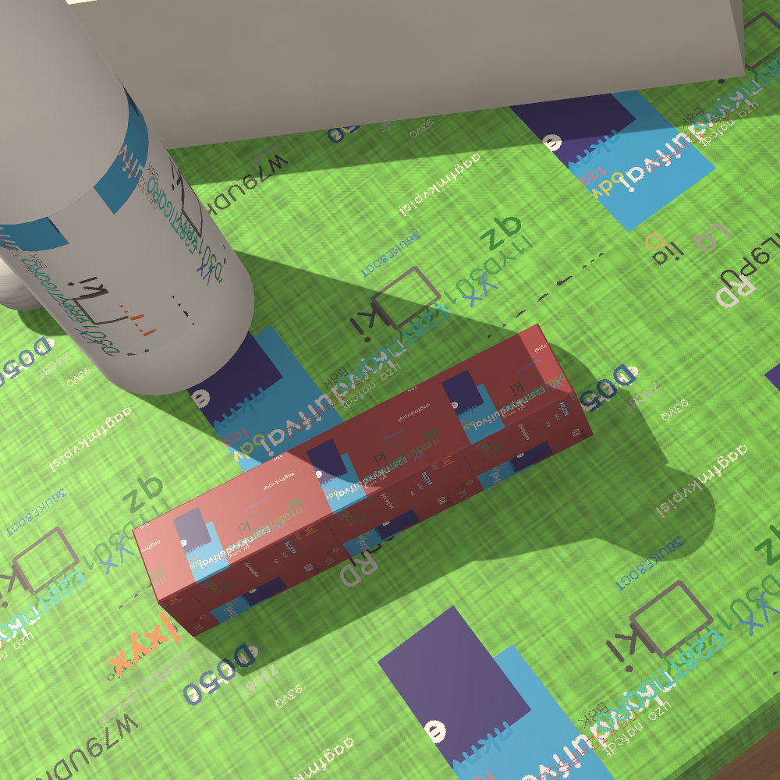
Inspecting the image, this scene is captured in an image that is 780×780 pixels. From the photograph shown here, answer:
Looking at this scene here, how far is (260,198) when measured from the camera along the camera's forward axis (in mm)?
964

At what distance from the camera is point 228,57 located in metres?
0.92

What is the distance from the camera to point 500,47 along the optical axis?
0.91 m

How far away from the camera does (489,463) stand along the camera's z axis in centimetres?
83.3

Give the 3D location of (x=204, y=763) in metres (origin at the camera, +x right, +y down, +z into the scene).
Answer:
(-0.080, 0.161, 0.828)

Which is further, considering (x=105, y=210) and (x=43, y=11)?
(x=105, y=210)

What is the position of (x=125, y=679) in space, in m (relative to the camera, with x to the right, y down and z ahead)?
(-0.118, 0.130, 0.858)

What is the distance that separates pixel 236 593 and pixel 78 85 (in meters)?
0.23

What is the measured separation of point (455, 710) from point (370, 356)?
182 millimetres

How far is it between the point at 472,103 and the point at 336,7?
95 mm

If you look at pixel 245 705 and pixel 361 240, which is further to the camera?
pixel 361 240

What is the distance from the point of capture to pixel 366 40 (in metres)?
0.91

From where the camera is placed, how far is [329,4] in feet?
2.90

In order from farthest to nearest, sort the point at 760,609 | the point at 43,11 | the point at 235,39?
the point at 235,39 → the point at 760,609 → the point at 43,11

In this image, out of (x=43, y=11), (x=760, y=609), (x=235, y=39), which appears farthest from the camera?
(x=235, y=39)

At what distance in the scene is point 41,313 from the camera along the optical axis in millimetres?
969

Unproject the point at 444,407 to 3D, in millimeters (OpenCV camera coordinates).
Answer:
(23, 8, 826)

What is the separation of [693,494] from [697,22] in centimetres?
22.2

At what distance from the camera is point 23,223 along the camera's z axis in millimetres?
794

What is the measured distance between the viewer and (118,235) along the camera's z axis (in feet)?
2.69

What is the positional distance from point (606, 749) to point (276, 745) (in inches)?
5.65

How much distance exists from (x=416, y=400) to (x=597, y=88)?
20.1cm
